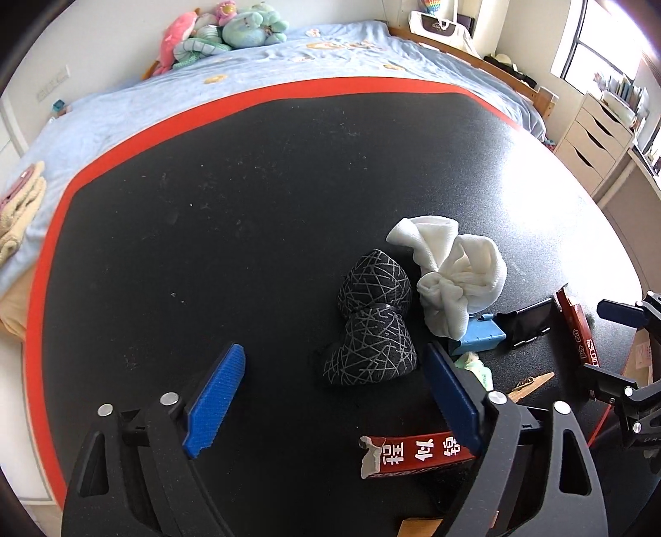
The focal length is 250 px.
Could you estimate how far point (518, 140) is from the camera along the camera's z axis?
0.26m

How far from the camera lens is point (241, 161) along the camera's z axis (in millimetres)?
185

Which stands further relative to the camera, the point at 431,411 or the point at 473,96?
the point at 473,96

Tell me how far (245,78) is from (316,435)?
708 mm

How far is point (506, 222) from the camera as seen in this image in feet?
0.56

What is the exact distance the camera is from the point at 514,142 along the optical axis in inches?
9.82

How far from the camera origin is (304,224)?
15.6 cm

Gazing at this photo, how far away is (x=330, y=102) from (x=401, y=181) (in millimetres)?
157

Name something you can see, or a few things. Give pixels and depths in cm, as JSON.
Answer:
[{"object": "red wrapper", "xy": [417, 454], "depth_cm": 8.5}]

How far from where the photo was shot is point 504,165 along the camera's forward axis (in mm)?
214

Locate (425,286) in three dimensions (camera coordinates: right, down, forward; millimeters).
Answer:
(41, 3, 110)

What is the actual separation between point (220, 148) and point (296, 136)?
7.1 centimetres

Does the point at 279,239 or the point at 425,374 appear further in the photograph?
the point at 279,239

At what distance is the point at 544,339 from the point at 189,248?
244 mm

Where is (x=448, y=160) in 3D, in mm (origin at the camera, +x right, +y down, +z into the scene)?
(107, -111, 201)

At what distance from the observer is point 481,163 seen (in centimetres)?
20.7

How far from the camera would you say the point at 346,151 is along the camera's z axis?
19.5 cm

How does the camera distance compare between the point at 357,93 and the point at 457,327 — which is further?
the point at 357,93
